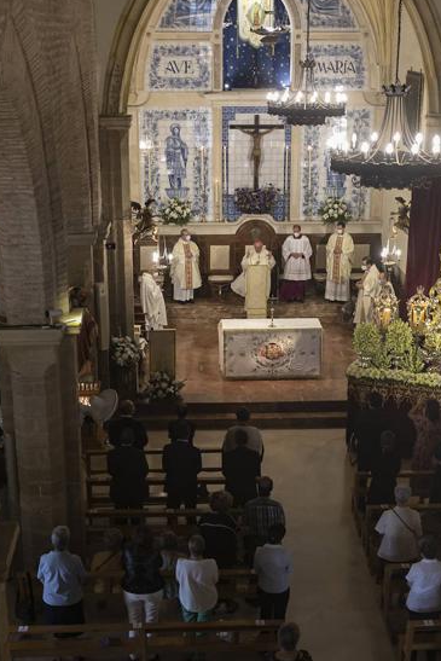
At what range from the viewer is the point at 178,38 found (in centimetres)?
2284

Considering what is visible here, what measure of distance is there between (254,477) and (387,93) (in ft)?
14.7

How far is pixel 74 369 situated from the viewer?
11286mm

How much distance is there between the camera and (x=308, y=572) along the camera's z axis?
11.6 m

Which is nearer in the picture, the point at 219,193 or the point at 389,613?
the point at 389,613

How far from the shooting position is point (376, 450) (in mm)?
12352

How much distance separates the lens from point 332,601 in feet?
36.0

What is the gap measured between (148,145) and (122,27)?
7.02m

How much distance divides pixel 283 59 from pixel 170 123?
2697mm

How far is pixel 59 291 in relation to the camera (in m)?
11.1

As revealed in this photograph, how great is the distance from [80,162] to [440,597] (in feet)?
23.6

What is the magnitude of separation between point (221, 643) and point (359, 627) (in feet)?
6.09

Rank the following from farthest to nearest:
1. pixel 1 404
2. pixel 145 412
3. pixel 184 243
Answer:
pixel 184 243, pixel 145 412, pixel 1 404

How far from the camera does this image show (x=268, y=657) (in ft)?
26.5

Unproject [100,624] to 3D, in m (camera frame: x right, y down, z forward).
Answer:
(-1.06, 2.60, 9.60)

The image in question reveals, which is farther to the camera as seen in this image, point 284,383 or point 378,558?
point 284,383

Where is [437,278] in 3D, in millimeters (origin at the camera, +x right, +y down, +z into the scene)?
(3046, -724, 15443)

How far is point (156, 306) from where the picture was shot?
19.5 metres

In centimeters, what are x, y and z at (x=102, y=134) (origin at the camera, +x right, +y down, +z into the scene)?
(-176, -290, 1660)

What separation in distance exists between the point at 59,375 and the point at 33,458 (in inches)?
34.5

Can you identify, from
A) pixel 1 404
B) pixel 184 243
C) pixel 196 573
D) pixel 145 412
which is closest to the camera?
pixel 196 573

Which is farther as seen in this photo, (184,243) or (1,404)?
(184,243)

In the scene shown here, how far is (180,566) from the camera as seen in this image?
9445mm
